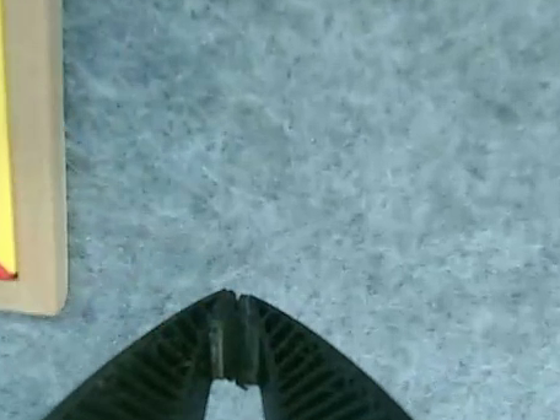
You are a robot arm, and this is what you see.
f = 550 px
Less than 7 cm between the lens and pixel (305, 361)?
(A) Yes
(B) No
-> (B) No
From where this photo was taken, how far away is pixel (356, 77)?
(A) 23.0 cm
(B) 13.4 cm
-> (B) 13.4 cm
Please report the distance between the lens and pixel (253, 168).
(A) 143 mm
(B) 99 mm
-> (A) 143 mm
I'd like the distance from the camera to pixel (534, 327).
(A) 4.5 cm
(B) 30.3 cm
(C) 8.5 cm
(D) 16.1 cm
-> (D) 16.1 cm
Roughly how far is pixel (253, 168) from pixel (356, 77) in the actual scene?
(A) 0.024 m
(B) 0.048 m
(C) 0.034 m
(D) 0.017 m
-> (C) 0.034 m
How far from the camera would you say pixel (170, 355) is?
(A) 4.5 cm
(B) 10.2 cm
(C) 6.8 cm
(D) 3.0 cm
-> (B) 10.2 cm
